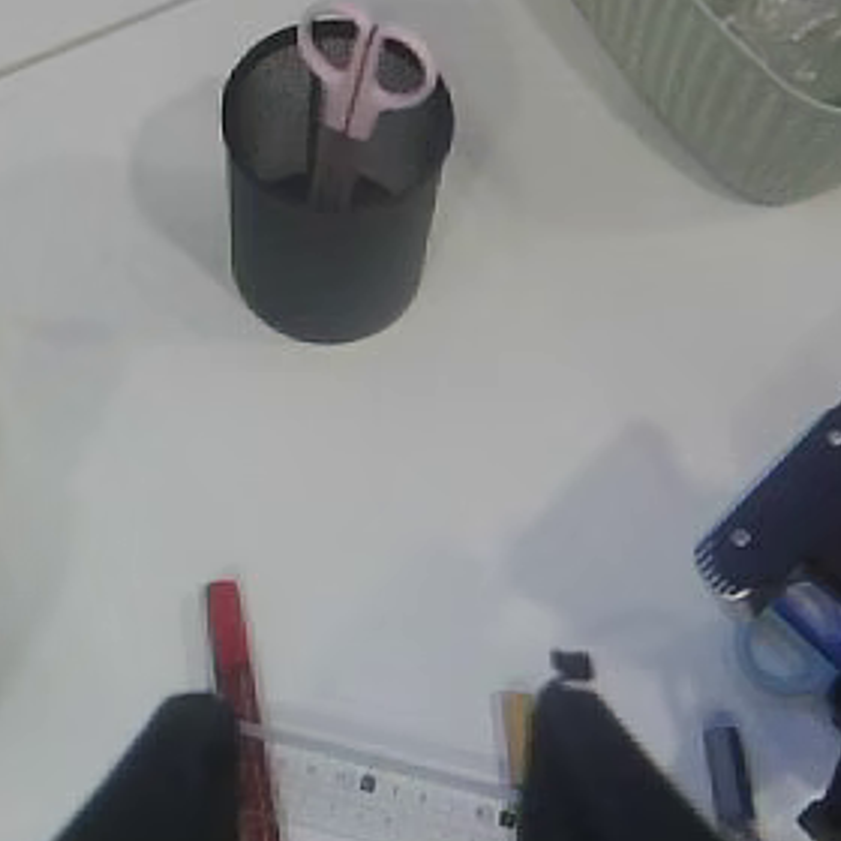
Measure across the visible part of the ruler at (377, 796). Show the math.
True size ≈ 3.0 cm
Endpoints: (367, 840), (388, 755)
Size in pixels = √((388 - 367)² + (840 - 755)²) = 88 px
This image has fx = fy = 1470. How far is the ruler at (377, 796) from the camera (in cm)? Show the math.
Depth = focal length · true size / size in pixels = 1470 · 3.0 / 88 = 50.1 cm
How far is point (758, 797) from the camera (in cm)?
53.6
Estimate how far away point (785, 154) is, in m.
0.59
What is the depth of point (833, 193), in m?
0.65
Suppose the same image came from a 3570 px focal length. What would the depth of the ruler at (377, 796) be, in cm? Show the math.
Depth = focal length · true size / size in pixels = 3570 · 3.0 / 88 = 121.7 cm
